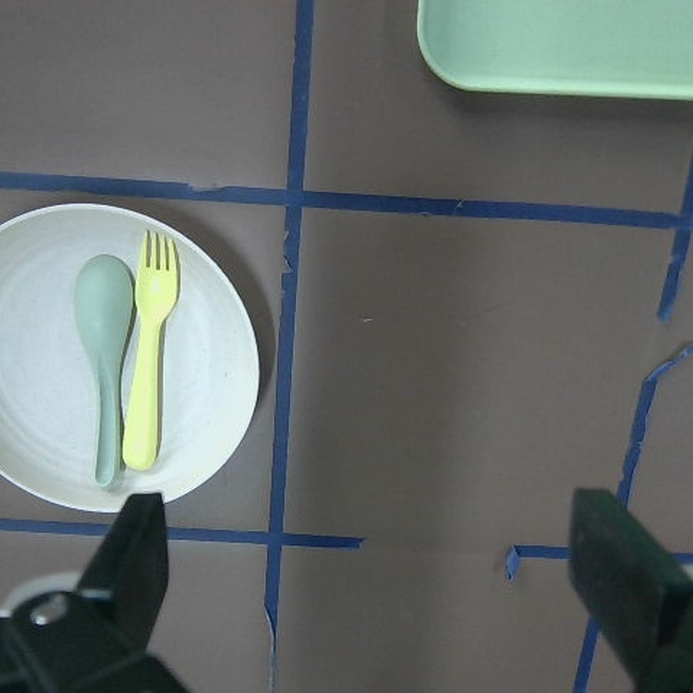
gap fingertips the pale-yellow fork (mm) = 297
